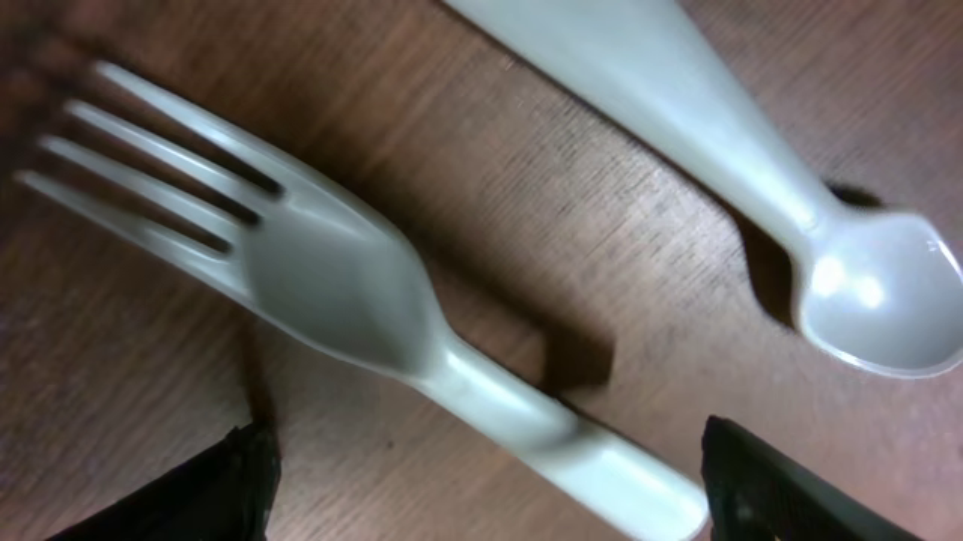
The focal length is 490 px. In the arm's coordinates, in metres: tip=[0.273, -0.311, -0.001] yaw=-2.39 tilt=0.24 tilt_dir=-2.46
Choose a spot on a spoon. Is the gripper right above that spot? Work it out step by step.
Spoon: at (623, 50)
Going straight down, the gripper lands at: (471, 432)
Error right in the image: about 0.021 m
Error up in the image: about 0.071 m
Image right, in the arm's axes = (cos(yaw), sin(yaw)) = (cos(-2.39), sin(-2.39)) = (-0.731, -0.683)
Image up, in the arm's axes = (-sin(yaw), cos(yaw)) = (0.683, -0.731)
Move = error right * image right + error up * image up = 0.021 * (-0.731, -0.683) + 0.071 * (0.683, -0.731) = (0.033, -0.066) m
Target = tip + move = (0.273, -0.311) + (0.033, -0.066) = (0.306, -0.377) m
Distance to move = sqrt(0.033^2 + (-0.066)^2) = 0.074 m
Lined up (within 0.02 m)? 0.074 >= 0.02, so no
